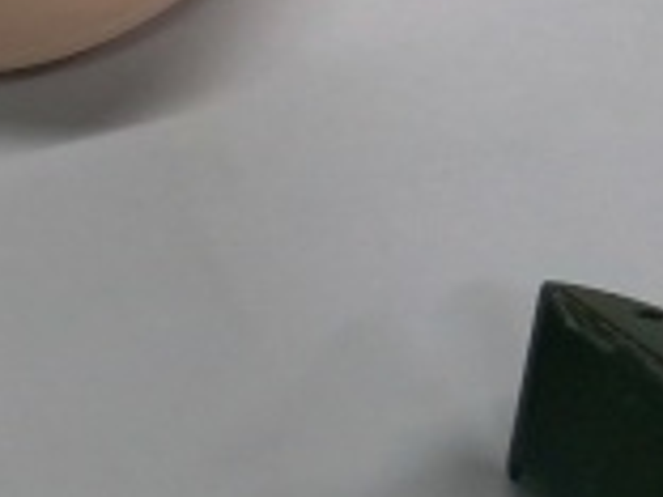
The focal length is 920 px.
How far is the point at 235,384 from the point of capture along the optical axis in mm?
108

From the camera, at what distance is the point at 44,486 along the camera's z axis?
96mm

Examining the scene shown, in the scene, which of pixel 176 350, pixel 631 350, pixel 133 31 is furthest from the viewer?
pixel 133 31

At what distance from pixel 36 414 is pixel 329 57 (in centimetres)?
6.9

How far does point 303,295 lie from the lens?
11.7 centimetres

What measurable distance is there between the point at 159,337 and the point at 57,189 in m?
0.025

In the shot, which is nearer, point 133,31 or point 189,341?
point 189,341

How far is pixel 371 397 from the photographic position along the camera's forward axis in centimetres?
11.2

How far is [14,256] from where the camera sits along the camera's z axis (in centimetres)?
11.0

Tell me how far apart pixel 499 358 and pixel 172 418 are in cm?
4.1

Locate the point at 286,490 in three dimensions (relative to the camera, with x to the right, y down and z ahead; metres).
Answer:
(-0.005, 0.027, 0.103)

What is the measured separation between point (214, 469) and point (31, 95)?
5.9 cm

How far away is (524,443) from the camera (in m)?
0.108

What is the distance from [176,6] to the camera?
14.0 centimetres

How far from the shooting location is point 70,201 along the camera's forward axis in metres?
0.117

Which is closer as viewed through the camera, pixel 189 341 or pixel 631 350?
pixel 631 350

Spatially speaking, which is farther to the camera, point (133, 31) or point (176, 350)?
point (133, 31)

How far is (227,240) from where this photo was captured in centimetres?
11.9

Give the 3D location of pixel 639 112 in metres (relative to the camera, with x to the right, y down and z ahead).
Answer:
(0.042, -0.019, 0.147)

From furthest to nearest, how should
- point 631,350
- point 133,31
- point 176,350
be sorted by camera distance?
point 133,31 → point 176,350 → point 631,350

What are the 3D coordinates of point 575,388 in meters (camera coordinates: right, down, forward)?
(0.022, 0.013, 0.093)

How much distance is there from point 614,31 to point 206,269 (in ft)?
0.253

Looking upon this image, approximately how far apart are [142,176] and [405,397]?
4.4cm
